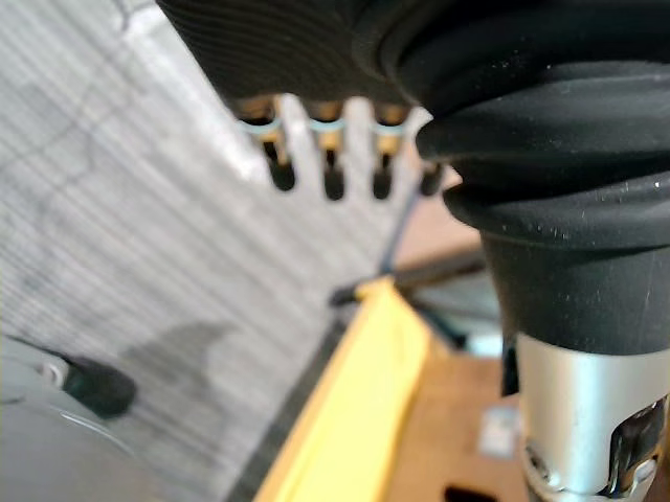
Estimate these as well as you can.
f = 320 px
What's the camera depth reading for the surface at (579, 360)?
60 mm.
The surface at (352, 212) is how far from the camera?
893 mm.
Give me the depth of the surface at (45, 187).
467 mm.
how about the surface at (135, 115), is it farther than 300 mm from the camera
Yes.
